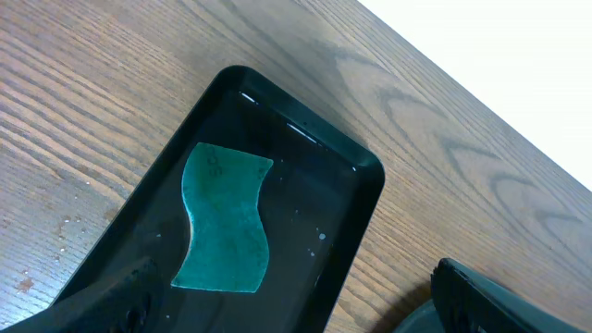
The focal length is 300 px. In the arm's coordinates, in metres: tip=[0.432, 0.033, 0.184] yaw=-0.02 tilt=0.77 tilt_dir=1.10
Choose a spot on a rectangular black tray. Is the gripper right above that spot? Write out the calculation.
Rectangular black tray: at (356, 200)
Going straight down, the gripper lands at: (219, 248)
Error right in the picture ≈ 0.140 m
Error up in the picture ≈ 0.048 m
Picture right, in the arm's axes = (cos(yaw), sin(yaw)) = (cos(-0.02), sin(-0.02)) = (1.000, -0.020)
Picture up, in the arm's axes = (-sin(yaw), cos(yaw)) = (0.020, 1.000)
Move = error right × picture right + error up × picture up = 0.140 × (1.000, -0.020) + 0.048 × (0.020, 1.000) = (0.141, 0.045) m
Goal = tip + move = (0.432, 0.033) + (0.141, 0.045) = (0.573, 0.078) m
Length of the move = √(0.141² + 0.045²) = 0.148 m
Lined up (within 0.02 m)? 0.148 ≥ 0.02, so no
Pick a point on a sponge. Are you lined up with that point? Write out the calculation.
Sponge: at (225, 222)
Going straight down, the gripper lands at: (219, 248)
Error right in the picture ≈ 0.003 m
Error up in the picture ≈ 0.021 m
Picture right, in the arm's axes = (cos(yaw), sin(yaw)) = (cos(-0.02), sin(-0.02)) = (1.000, -0.020)
Picture up, in the arm's axes = (-sin(yaw), cos(yaw)) = (0.020, 1.000)
Move = error right × picture right + error up × picture up = 0.003 × (1.000, -0.020) + 0.021 × (0.020, 1.000) = (0.003, 0.021) m
Goal = tip + move = (0.432, 0.033) + (0.003, 0.021) = (0.435, 0.054) m
Length of the move = √(0.003² + 0.021²) = 0.021 m
Lined up (within 0.02 m)? 0.021 ≥ 0.02, so no
